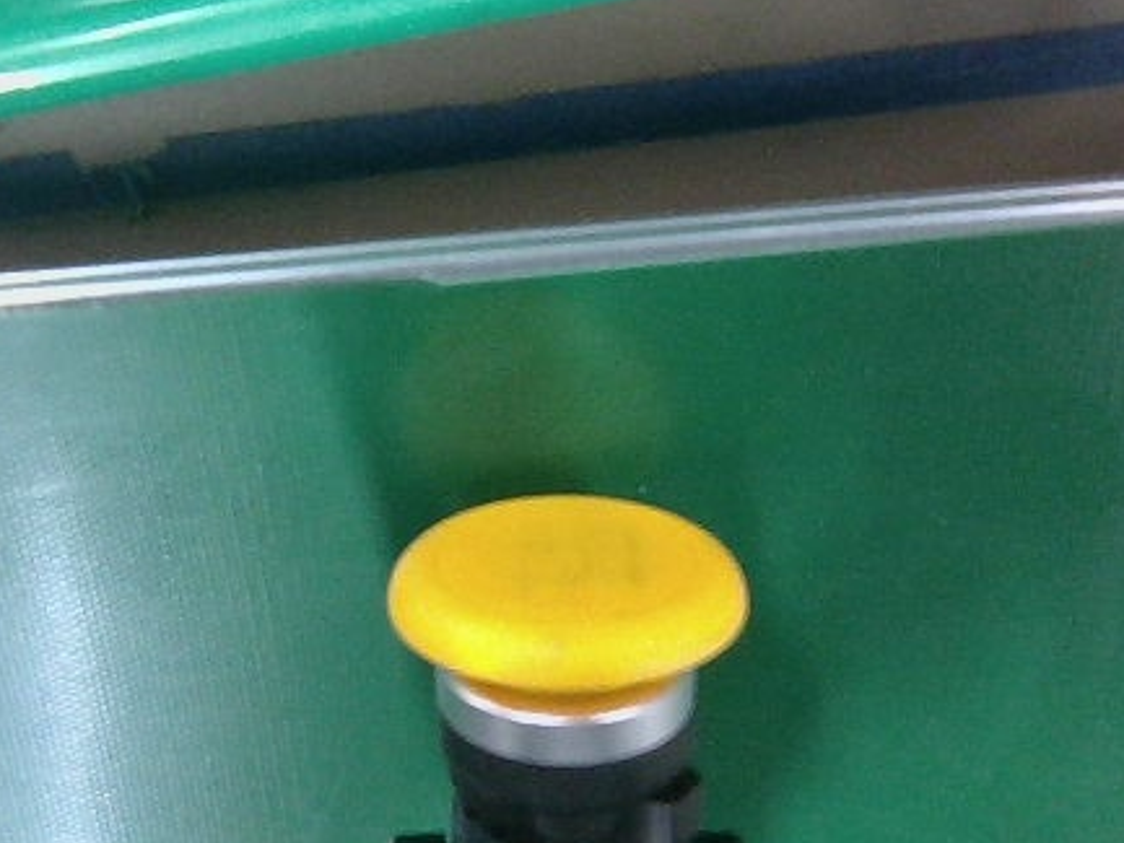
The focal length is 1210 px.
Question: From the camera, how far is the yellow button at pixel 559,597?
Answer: Around 13.5 cm.

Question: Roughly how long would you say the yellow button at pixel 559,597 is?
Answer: close to 4.1 cm

